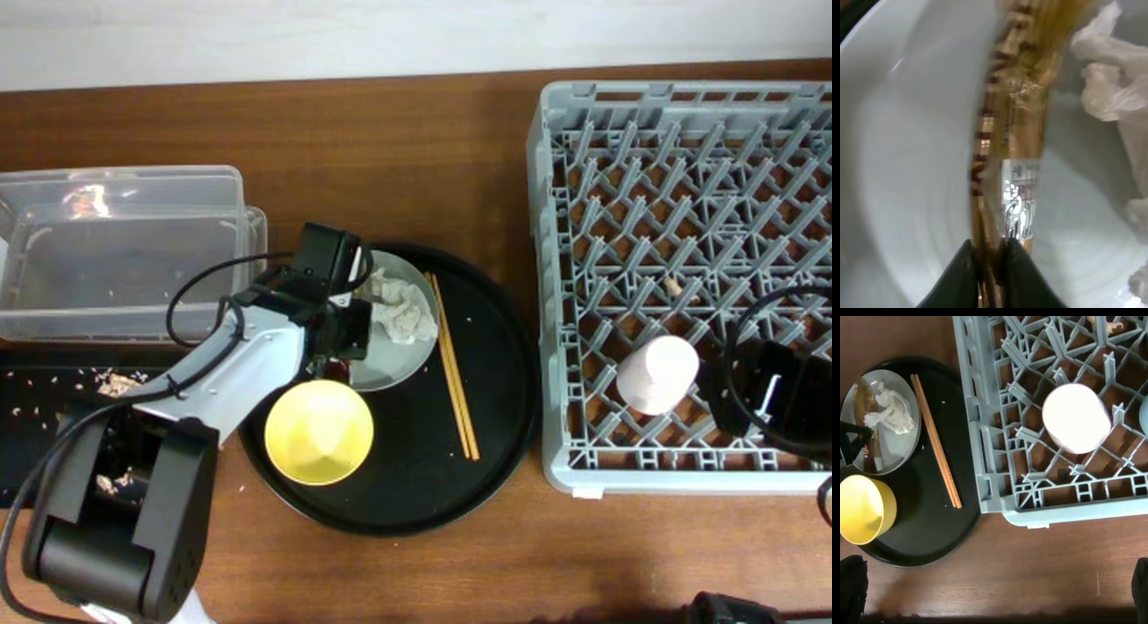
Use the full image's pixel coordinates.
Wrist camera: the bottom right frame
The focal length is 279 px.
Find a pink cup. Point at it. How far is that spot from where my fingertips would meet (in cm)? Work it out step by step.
Where the fingertips would meet: pixel (997, 571), depth ≈ 9.5 cm
Pink cup: pixel (1075, 417), depth ≈ 27.6 cm
Forward = object depth - fingertip depth = 27.6 - 9.5 = 18.1 cm
Right of the fingertips ≈ 7.7 cm
Down from the fingertips ≈ -8.6 cm
Straight-line distance = √(forward² + right² + down²) = √(18.1² + 7.7² + (-8.6)²) = 21.5 cm
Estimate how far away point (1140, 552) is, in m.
0.353
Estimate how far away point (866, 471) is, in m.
0.509
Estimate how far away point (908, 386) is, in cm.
46.4
